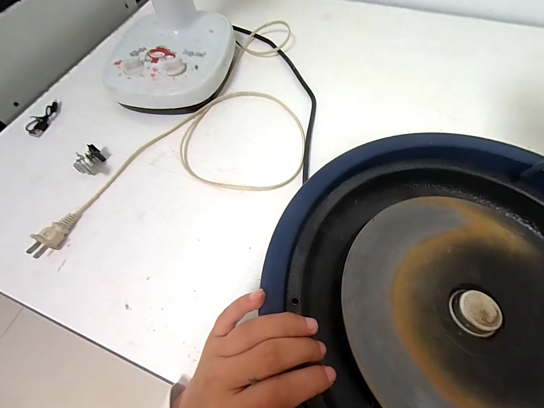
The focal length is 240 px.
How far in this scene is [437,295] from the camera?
17.9cm

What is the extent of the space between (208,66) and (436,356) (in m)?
0.41

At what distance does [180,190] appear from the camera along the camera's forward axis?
0.32m

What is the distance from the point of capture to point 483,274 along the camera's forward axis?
186 mm

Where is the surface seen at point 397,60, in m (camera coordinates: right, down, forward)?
(0.215, -0.248, 0.421)

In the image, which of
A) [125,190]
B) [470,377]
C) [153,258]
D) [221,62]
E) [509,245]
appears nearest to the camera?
[470,377]

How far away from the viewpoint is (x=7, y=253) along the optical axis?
1.091 feet

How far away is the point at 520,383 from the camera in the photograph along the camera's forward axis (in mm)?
156

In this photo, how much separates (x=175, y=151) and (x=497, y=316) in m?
0.38

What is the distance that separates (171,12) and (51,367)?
4.867 ft

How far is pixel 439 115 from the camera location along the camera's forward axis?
0.35 meters

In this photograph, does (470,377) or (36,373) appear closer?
(470,377)

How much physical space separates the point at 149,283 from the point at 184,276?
38 mm

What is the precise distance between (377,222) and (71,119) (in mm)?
463

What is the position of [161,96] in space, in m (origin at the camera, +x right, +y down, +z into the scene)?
(-0.156, -0.151, 0.344)

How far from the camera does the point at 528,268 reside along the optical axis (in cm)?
18.7

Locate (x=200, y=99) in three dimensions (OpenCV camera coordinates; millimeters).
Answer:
(-105, -153, 360)

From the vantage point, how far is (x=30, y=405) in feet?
3.39

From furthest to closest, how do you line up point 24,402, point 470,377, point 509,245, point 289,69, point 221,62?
point 24,402 > point 289,69 > point 221,62 > point 509,245 > point 470,377

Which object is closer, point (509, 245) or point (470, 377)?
point (470, 377)

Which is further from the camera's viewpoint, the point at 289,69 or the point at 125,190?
the point at 289,69

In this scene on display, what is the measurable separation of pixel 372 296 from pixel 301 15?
549mm

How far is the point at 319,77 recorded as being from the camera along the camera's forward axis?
0.40 m
